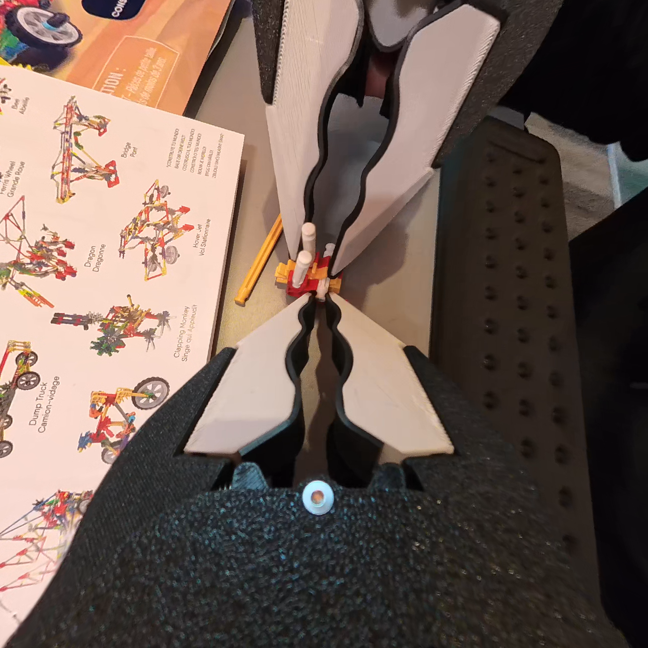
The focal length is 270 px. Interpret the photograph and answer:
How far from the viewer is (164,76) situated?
0.160m

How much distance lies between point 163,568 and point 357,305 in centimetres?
14.5

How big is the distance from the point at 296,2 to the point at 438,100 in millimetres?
55

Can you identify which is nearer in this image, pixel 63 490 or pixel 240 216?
pixel 63 490

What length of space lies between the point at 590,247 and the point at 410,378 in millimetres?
273

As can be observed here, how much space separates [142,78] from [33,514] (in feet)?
0.721

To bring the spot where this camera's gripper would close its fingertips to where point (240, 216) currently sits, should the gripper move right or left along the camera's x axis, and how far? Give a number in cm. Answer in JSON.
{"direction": "left", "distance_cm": 5.1}

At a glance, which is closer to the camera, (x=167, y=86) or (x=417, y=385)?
(x=417, y=385)

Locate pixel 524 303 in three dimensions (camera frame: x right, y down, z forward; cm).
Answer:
(13.0, -1.3, 17.6)

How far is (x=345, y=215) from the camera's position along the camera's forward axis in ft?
0.600

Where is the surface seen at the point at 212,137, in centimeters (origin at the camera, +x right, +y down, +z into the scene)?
(-6.5, -10.8, 15.7)

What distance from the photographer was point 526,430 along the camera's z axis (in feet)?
0.506

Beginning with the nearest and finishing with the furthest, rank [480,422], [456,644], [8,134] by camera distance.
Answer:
1. [456,644]
2. [480,422]
3. [8,134]

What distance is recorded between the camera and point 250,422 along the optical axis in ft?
0.229

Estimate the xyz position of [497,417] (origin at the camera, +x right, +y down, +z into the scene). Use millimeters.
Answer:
(97, 52, 152)

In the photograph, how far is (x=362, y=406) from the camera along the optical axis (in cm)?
7.4

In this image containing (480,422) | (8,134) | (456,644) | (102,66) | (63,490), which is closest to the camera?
(456,644)

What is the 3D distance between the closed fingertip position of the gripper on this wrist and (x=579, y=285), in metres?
0.228

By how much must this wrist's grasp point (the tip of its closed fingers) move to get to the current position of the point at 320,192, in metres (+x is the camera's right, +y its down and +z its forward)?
(-0.003, -0.073, 0.032)

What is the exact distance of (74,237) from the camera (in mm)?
128

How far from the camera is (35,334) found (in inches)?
4.59

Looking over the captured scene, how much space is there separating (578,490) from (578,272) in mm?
178

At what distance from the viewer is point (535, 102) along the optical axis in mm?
229

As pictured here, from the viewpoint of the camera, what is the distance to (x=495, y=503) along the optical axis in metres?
0.054

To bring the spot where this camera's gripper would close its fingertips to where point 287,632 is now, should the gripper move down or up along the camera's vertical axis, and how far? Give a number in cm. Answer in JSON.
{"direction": "down", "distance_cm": 5.8}

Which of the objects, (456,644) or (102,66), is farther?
(102,66)

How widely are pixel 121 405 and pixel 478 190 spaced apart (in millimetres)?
247
